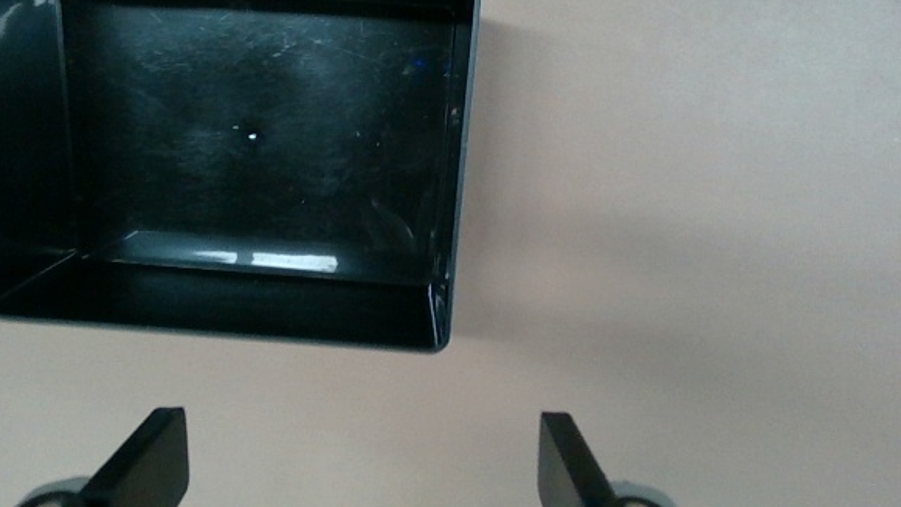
[INFO] TCP to the box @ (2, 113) along tool axis: 26.3 cm.
[INFO] lateral correction for the box: Left.
